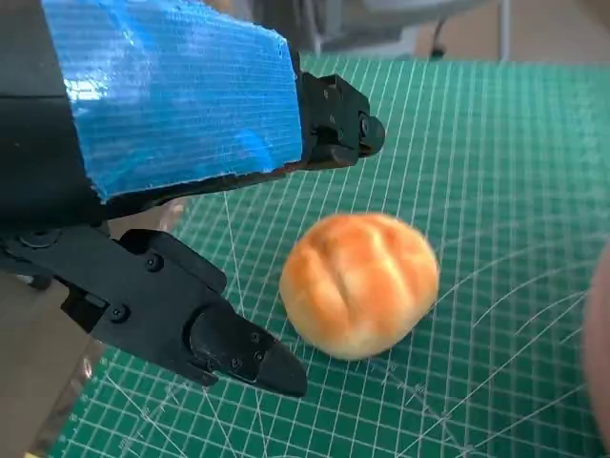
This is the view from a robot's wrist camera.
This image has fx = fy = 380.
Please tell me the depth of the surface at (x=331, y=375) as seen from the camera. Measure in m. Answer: 0.187 m
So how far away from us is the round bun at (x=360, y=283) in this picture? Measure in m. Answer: 0.166 m
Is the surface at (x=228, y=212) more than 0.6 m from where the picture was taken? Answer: No
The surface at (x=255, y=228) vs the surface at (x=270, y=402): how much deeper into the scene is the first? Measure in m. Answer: 0.060 m
